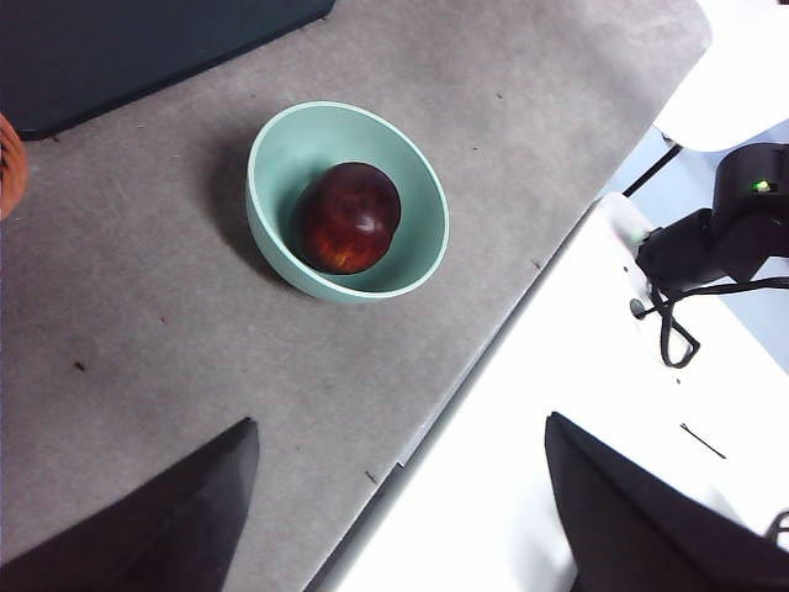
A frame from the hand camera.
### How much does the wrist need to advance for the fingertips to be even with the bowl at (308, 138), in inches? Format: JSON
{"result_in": 9.6}

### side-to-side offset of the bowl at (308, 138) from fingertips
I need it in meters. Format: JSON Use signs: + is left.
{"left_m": 0.058}

